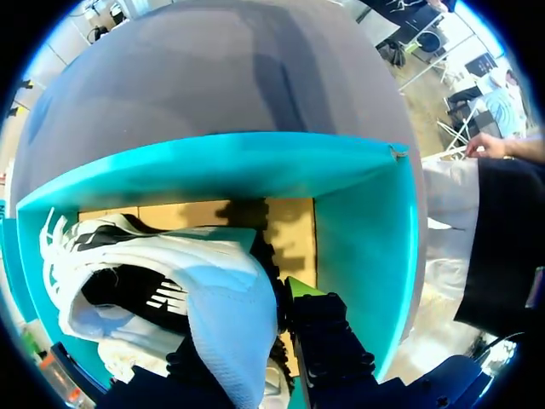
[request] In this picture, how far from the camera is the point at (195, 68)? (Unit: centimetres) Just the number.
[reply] 19.7
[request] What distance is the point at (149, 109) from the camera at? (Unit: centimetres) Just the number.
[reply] 18.7
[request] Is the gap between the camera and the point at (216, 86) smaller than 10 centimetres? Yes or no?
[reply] no
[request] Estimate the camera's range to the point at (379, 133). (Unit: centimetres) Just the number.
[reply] 22.7
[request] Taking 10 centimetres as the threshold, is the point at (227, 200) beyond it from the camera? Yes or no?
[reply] yes
